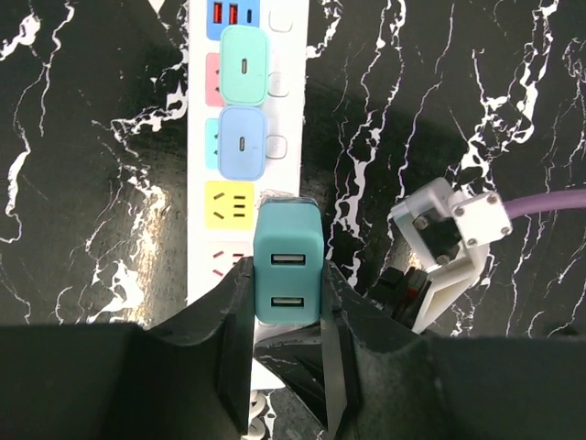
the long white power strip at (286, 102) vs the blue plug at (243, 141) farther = the long white power strip
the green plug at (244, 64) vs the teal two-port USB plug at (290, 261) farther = the green plug
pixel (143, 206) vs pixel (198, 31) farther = pixel (143, 206)
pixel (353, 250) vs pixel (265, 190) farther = pixel (353, 250)
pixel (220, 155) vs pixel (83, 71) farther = pixel (83, 71)
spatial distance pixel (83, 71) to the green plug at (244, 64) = 13.4 centimeters
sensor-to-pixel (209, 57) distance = 23.3 centimeters
